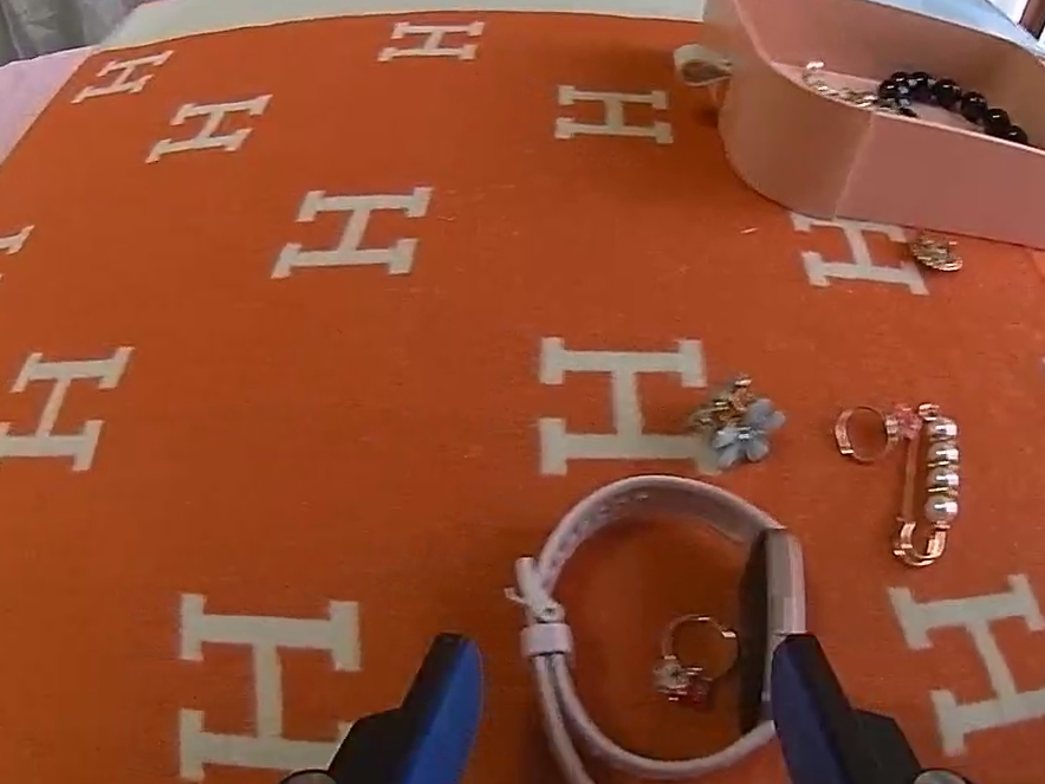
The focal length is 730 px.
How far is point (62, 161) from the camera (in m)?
0.230
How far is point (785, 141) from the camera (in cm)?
22.9
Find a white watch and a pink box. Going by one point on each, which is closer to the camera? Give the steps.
White watch: pixel (637, 494), depth: about 16.5 cm
Pink box: pixel (815, 153), depth: about 22.7 cm
Comparison: 16.5 < 22.7
Closer: white watch
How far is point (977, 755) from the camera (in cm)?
14.7
